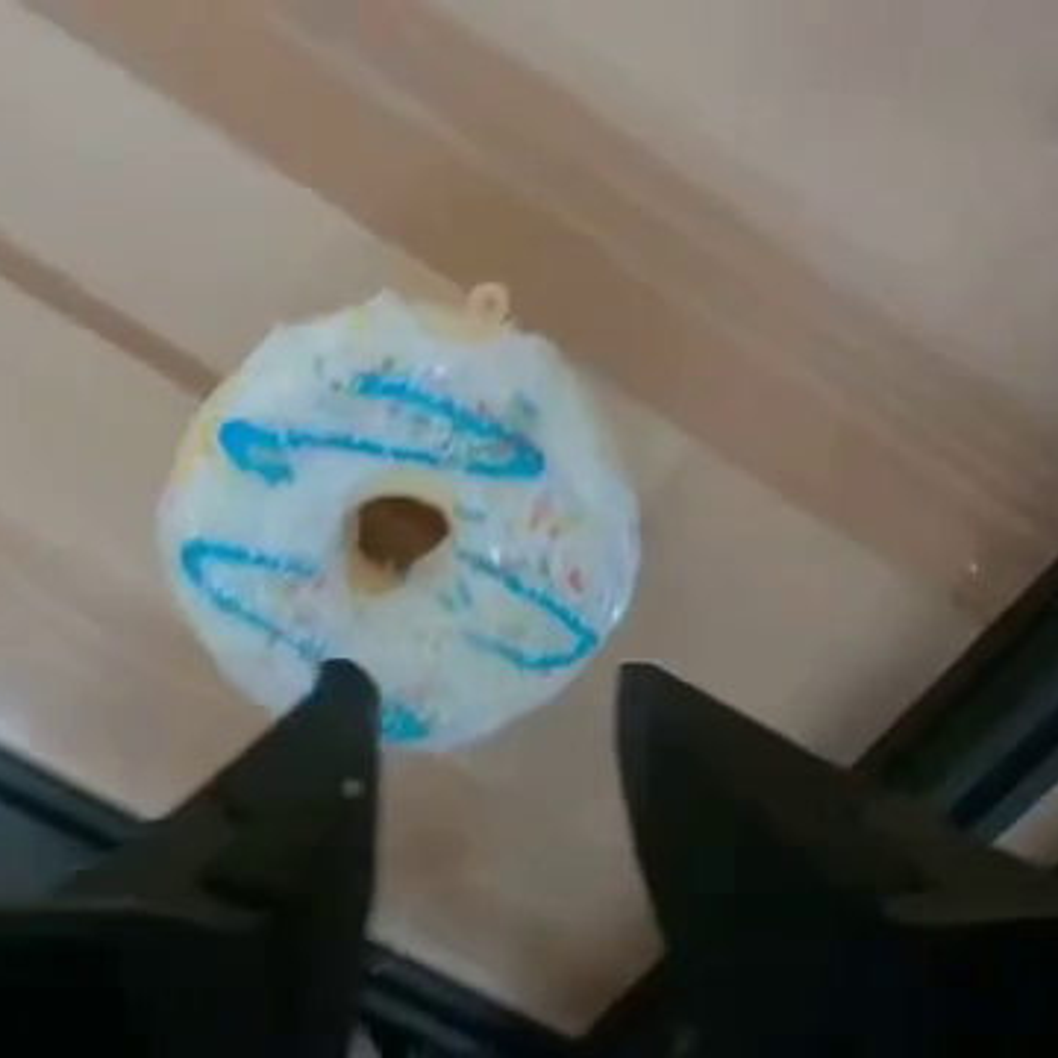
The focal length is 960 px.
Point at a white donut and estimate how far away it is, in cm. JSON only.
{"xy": [395, 398], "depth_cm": 13.6}
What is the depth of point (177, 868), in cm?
6.2
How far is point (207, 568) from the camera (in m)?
0.148
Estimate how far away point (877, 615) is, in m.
0.198
